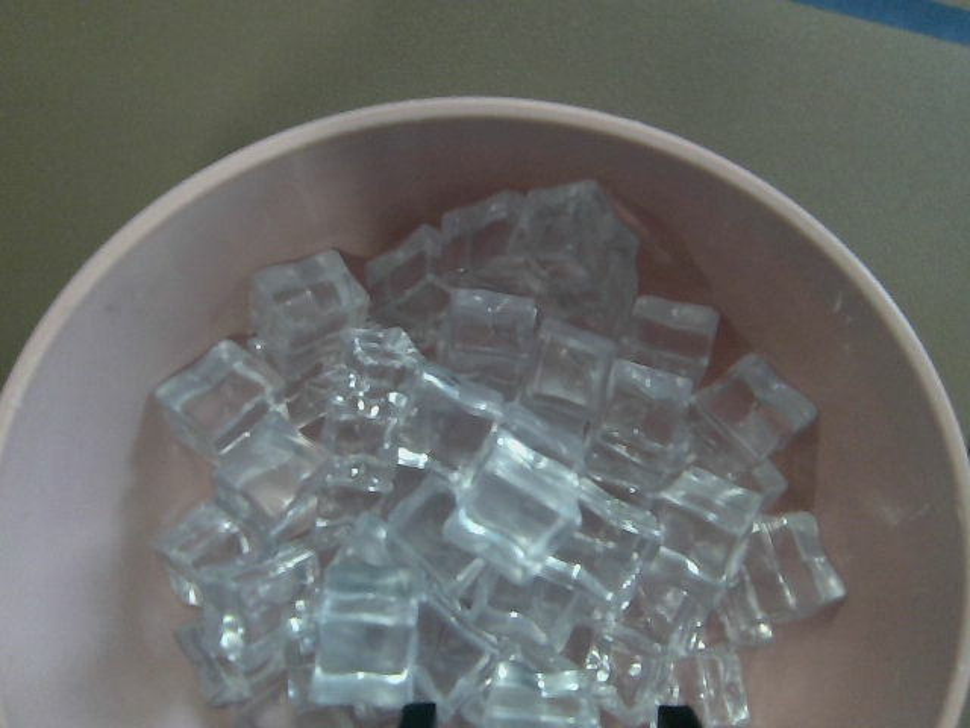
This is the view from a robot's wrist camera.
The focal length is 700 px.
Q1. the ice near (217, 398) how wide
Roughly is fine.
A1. 0.03 metres.

